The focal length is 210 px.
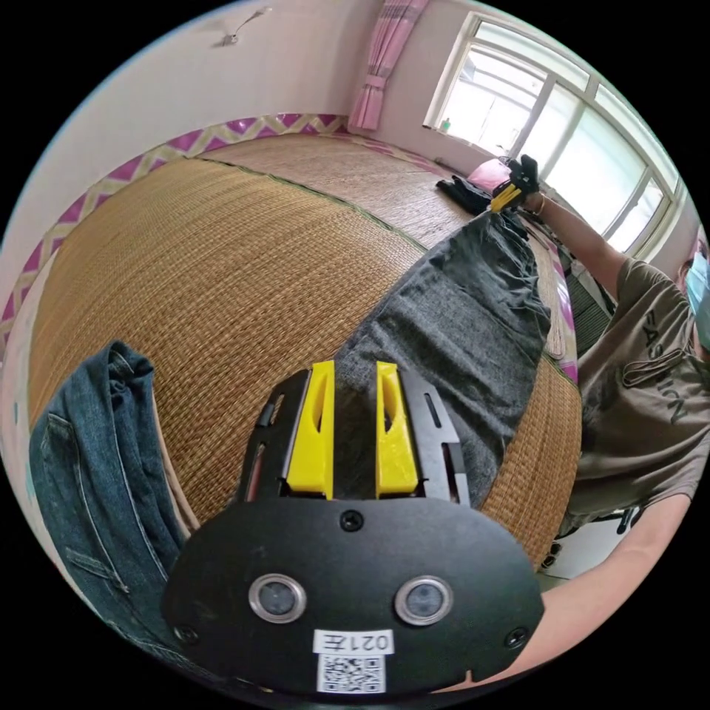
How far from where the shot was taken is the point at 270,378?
194 mm

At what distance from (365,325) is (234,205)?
40.3cm

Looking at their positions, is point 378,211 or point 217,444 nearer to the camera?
point 217,444

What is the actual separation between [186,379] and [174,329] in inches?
2.91

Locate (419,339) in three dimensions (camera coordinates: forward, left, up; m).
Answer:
(0.243, -0.075, 0.024)

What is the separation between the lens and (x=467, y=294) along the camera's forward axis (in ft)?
1.05

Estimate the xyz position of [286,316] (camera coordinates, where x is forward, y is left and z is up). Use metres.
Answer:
(0.228, 0.081, 0.048)

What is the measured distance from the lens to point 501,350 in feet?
0.91

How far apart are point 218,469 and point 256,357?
0.383 ft

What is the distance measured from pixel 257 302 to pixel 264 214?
233 millimetres

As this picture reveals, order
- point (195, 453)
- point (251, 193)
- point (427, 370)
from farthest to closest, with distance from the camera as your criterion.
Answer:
point (251, 193)
point (427, 370)
point (195, 453)

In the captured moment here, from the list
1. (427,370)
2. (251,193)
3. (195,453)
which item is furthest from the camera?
(251,193)

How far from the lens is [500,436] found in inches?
8.03

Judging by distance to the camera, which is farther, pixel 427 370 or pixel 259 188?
pixel 259 188

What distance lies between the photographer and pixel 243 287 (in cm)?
23.6

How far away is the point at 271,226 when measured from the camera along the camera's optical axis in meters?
0.30

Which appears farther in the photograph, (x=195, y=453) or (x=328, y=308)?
(x=328, y=308)

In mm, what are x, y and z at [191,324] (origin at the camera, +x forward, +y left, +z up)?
(201, 199, 42)

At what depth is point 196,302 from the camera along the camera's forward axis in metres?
0.21

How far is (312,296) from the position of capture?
24.7 centimetres

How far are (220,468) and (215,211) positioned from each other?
0.47 m

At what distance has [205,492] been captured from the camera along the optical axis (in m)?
0.14

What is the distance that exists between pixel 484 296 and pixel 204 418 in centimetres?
44.4
